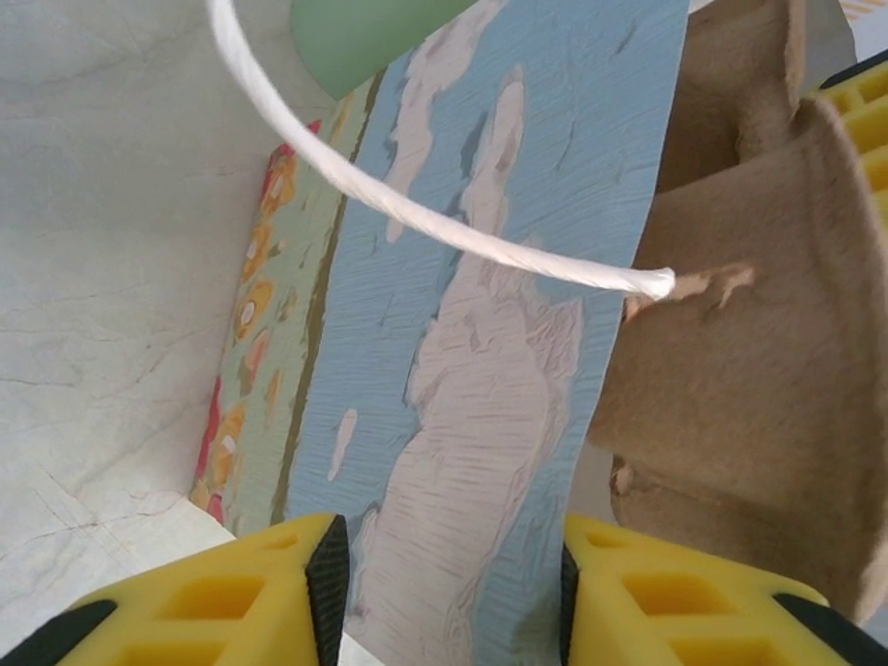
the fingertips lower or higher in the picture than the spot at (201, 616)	higher
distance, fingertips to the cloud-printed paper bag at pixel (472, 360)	0.035 meters
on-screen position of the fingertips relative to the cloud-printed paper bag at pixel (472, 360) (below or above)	below
